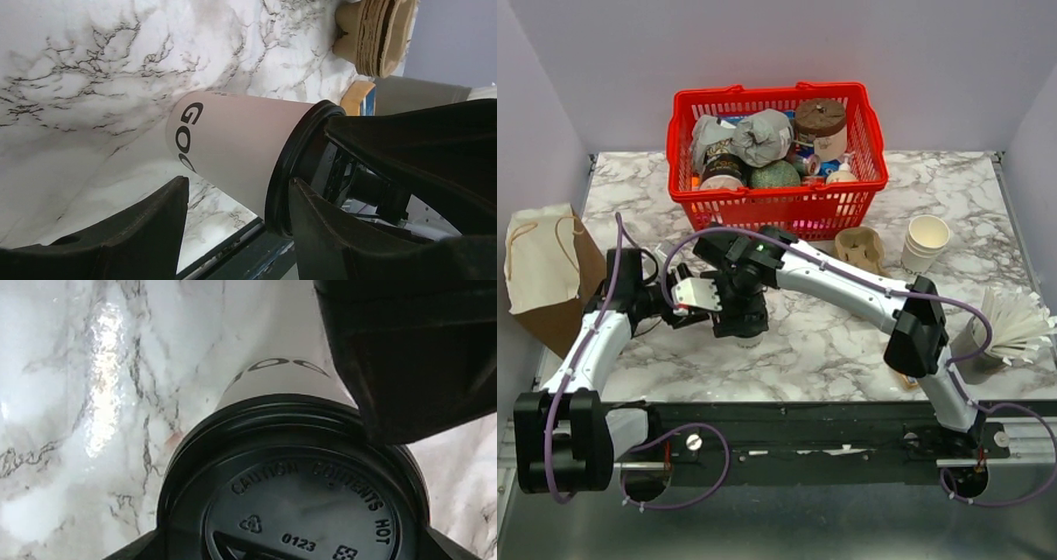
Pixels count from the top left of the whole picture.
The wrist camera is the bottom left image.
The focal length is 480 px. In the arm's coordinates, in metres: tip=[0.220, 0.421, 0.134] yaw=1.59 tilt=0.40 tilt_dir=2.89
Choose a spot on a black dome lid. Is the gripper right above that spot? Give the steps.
Black dome lid: at (291, 532)
Spot straight below the gripper: (292, 536)
Offset right in the image ≈ -0.001 m
Offset up in the image ≈ 0.006 m
Image right, in the arm's axes = (cos(yaw), sin(yaw)) = (cos(1.59), sin(1.59)) = (-0.019, 1.000)
Image up, in the arm's axes = (-sin(yaw), cos(yaw)) = (-1.000, -0.019)
Move = offset right × image right + offset up × image up = -0.001 × (-0.019, 1.000) + 0.006 × (-1.000, -0.019) = (-0.006, -0.001) m
New position = tip + move = (0.220, 0.421) + (-0.006, -0.001) = (0.214, 0.420) m
Length of the move = √((-0.006)² + (-0.001)²) = 0.006 m
Lined up (within 0.02 m)? 0.006 < 0.02, so yes
